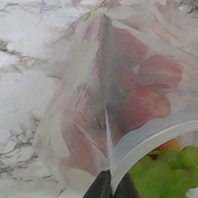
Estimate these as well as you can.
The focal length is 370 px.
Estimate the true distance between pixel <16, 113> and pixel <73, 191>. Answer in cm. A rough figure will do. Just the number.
9
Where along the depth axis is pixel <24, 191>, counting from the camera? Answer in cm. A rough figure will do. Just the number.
36
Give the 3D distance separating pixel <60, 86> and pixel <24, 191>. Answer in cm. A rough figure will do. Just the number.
11
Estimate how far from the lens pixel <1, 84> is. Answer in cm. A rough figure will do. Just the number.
36
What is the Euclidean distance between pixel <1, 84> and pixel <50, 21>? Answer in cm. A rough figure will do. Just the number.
8
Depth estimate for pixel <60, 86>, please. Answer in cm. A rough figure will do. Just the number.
36
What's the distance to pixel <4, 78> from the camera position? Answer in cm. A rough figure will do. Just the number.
36
